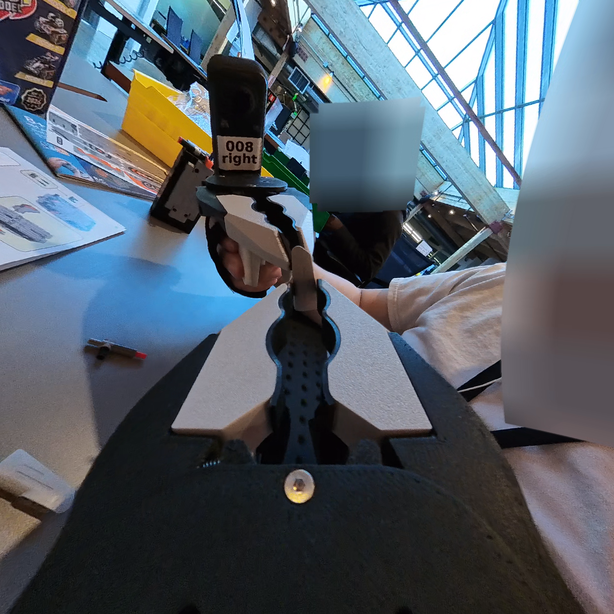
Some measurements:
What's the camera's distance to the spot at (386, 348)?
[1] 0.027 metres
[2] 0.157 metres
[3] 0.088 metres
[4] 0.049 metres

3

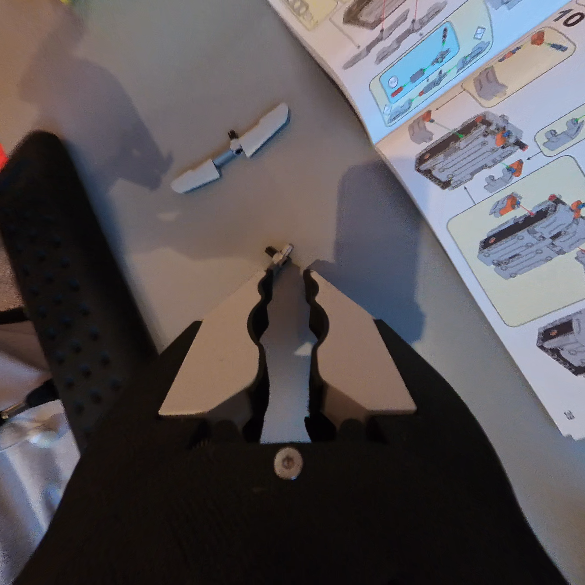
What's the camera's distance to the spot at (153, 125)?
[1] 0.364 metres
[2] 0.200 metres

2

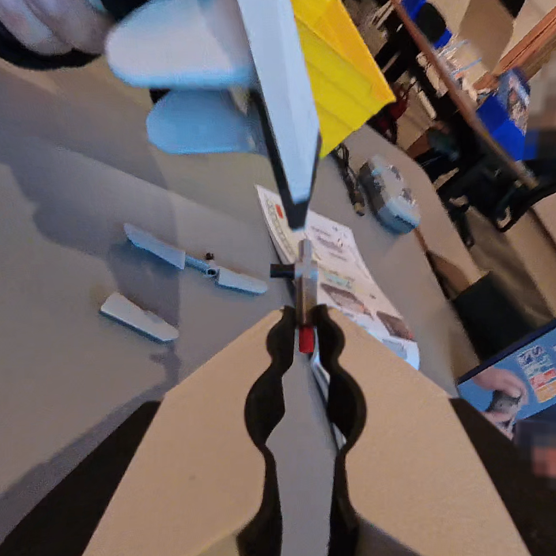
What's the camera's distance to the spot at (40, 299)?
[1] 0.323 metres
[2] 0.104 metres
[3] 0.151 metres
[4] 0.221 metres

4

